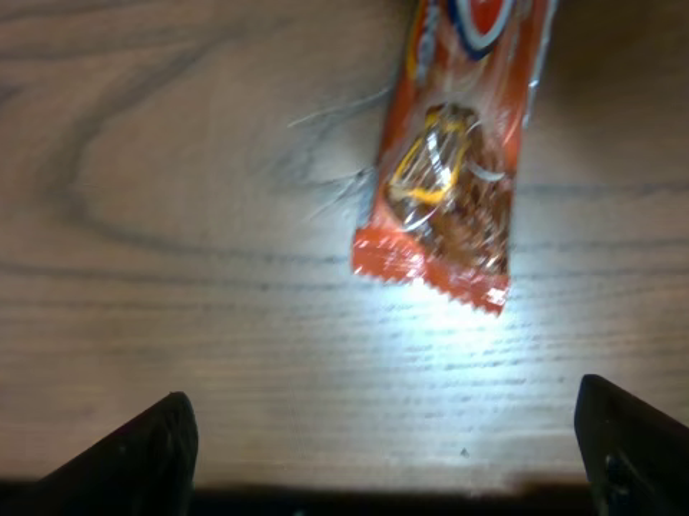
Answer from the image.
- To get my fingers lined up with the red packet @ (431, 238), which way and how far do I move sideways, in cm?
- Around 1.6cm to the right.
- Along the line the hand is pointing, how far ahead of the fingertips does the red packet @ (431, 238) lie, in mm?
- Looks like 55mm.
